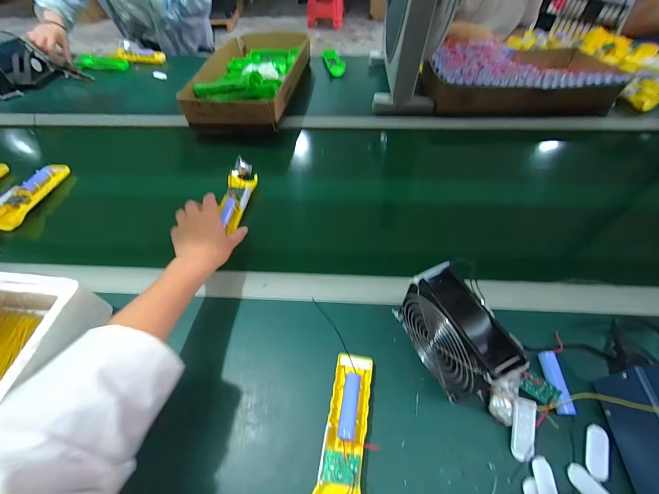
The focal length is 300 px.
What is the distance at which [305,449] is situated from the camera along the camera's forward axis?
0.326 meters

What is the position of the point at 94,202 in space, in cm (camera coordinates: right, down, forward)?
(-53.1, -10.1, 66.9)

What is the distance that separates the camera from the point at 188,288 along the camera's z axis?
344 mm

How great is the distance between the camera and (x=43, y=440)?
0.624ft

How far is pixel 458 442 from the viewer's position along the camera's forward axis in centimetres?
32.3

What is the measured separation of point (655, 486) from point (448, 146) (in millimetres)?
629

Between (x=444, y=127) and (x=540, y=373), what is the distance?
1.776 ft

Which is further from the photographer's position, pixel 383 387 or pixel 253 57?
pixel 253 57

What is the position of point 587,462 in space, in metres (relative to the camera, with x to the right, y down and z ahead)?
(0.268, 0.223, 0.307)

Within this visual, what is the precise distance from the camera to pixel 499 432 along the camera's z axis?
0.323 m

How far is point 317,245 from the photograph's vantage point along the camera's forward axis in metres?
0.875

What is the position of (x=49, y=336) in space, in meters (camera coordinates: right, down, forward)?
(-0.314, 0.100, 0.331)

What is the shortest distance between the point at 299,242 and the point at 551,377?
665 millimetres

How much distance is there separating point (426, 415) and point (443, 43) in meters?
0.845

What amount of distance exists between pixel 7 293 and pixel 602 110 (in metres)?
1.117

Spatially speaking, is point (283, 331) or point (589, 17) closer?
point (283, 331)

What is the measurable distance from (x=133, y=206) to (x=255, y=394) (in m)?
0.656

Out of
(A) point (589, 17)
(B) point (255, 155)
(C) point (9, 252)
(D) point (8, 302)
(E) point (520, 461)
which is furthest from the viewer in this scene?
(A) point (589, 17)

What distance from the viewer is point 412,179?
29.48 inches

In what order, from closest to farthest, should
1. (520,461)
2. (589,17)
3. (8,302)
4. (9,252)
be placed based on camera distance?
(520,461) < (8,302) < (9,252) < (589,17)

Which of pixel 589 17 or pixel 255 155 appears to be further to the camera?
pixel 589 17

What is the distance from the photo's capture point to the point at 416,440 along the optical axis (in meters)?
0.327

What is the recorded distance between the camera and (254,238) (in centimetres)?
88.7
